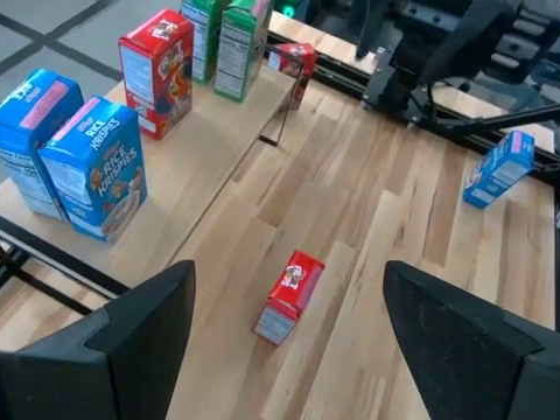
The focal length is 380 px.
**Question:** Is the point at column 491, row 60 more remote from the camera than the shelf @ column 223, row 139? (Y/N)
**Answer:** N

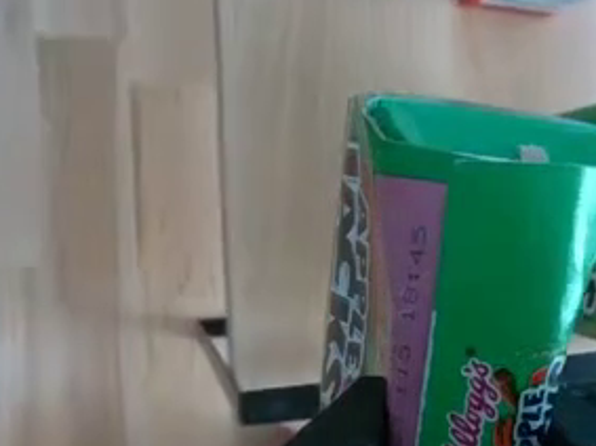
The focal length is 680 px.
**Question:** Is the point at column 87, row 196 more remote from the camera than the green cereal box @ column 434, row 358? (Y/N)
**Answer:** Y

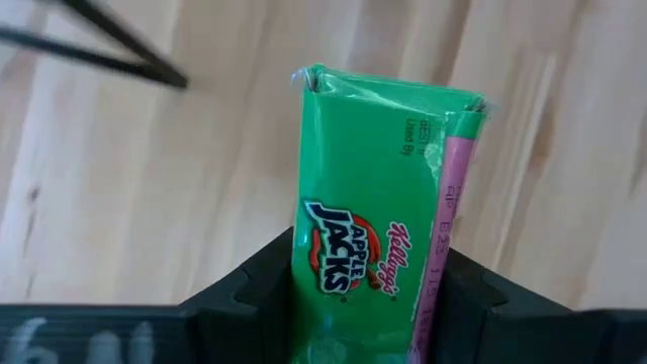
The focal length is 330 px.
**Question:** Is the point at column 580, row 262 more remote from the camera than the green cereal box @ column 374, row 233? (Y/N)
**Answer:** Y

